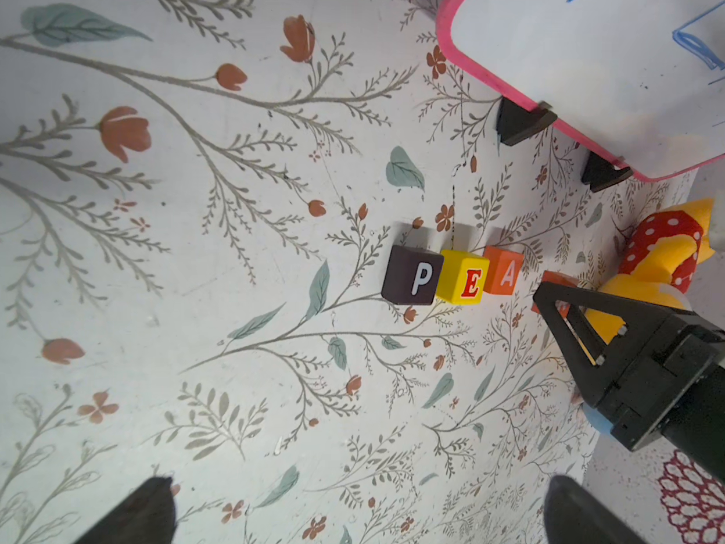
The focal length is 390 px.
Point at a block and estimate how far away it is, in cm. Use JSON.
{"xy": [413, 270], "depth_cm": 21.3}
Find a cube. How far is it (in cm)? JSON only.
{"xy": [506, 262], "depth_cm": 26.4}
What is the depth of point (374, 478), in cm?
27.2
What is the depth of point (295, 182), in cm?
17.1
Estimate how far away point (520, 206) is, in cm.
28.2
